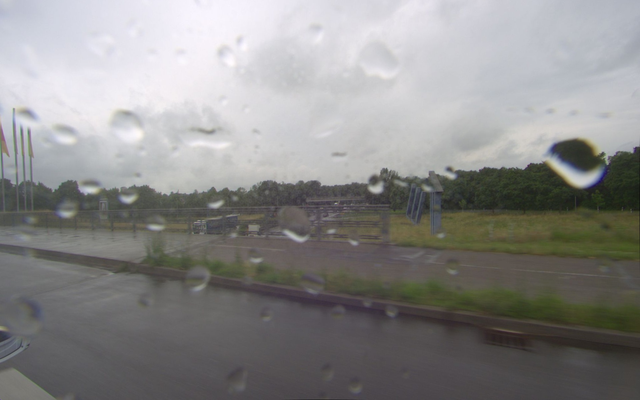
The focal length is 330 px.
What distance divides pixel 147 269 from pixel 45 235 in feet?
39.5

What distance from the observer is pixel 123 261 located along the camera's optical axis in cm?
808

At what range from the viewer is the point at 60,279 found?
6720 millimetres

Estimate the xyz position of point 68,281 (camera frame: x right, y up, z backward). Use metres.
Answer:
(-5.05, -1.45, -6.54)

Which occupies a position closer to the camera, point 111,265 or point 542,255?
point 542,255

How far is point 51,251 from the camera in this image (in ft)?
35.0

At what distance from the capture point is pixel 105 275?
7202 millimetres

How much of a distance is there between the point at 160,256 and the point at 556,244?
954 cm

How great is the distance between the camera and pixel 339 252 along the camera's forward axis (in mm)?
8106

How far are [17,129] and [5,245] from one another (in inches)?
2654

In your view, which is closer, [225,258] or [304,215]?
[225,258]

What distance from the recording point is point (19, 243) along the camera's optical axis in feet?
40.2

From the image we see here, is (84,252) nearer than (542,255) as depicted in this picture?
No

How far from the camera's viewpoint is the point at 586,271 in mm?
6002

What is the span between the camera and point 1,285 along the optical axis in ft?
20.4

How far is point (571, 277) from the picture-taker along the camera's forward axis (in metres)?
5.61

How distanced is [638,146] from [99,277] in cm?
9011

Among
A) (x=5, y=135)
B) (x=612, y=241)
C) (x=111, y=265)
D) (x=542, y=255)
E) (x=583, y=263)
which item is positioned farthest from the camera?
(x=5, y=135)

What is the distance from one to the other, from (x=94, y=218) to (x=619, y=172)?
87.6 meters

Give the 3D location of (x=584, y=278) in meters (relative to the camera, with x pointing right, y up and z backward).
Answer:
(4.44, -1.17, -5.50)

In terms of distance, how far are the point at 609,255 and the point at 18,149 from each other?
276 feet

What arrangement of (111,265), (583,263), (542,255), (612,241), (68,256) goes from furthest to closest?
1. (68,256)
2. (612,241)
3. (111,265)
4. (542,255)
5. (583,263)

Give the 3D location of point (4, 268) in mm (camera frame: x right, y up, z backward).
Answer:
(-7846, -1479, -8120)
